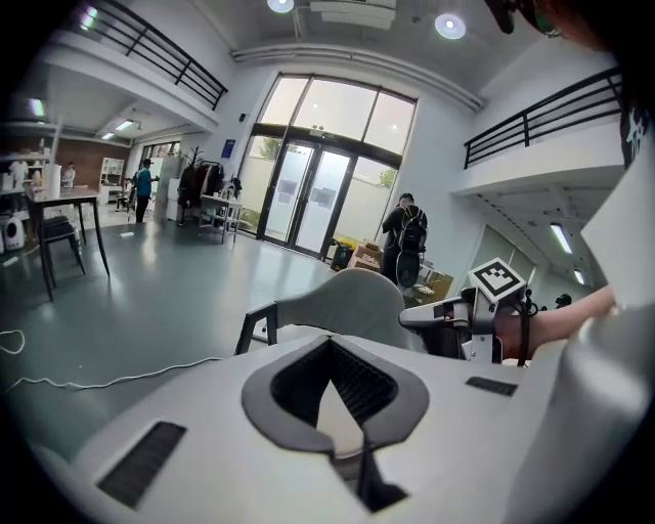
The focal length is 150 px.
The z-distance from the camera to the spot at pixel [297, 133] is 2.8 m.
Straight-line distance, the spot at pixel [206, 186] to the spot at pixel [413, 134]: 4.5 m.
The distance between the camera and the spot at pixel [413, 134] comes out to 2.4 m.
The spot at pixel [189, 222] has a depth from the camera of 2.8 m.
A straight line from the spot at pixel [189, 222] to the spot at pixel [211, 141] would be 2.1 m long.
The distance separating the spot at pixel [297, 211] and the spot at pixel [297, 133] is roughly 1.8 m.
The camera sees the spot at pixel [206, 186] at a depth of 2.6 m.
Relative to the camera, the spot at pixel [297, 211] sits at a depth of 3.2 m.
